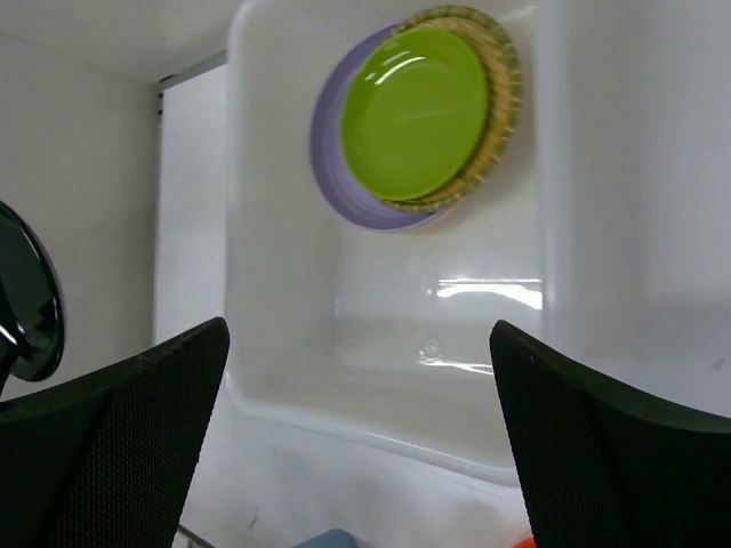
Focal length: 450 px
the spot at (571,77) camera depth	9.9 inches.
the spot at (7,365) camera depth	14.4 inches.
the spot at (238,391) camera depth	16.1 inches.
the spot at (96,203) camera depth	28.8 inches.
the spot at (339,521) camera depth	19.5 inches.
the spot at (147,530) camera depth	3.9 inches.
